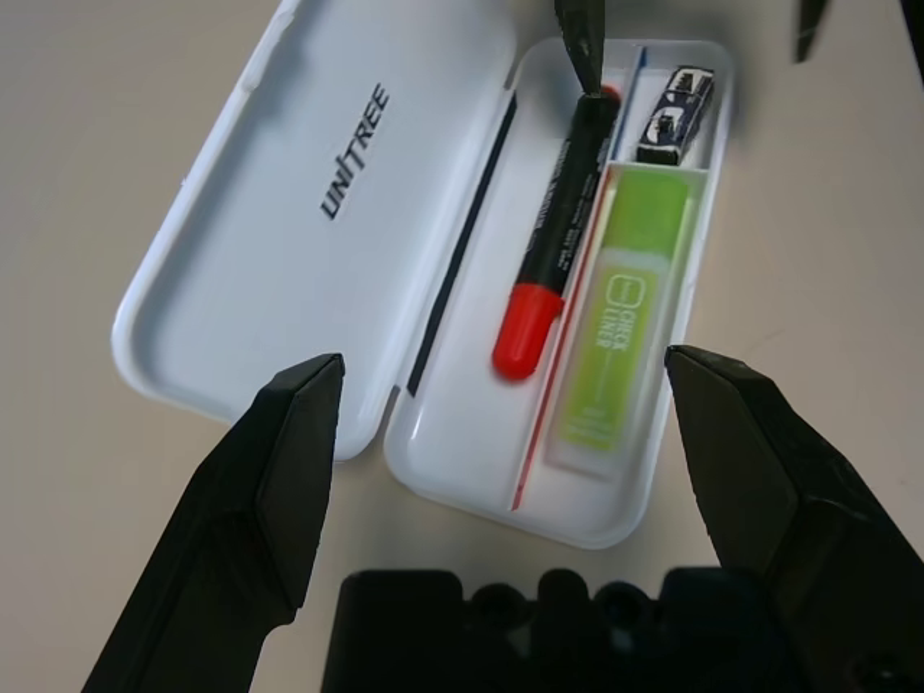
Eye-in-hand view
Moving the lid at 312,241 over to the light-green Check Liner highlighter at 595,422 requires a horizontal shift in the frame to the right.
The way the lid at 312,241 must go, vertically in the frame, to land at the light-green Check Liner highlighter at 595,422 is down.
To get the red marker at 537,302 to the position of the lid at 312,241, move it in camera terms 7.2 cm left, 1.7 cm up and 2.0 cm back.
